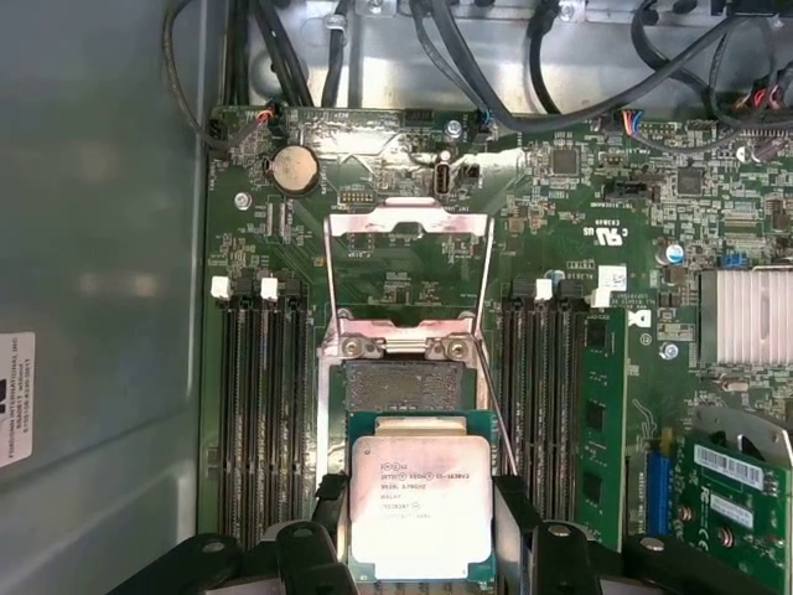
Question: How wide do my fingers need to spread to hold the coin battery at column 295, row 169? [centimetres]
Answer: approx. 2.3 cm

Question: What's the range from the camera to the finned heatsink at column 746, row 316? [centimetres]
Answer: approx. 21.4 cm

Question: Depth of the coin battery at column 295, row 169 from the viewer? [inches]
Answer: approx. 8.5 in

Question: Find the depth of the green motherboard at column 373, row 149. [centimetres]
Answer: approx. 22.3 cm

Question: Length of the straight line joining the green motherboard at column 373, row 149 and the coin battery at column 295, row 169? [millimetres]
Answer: approx. 36 mm

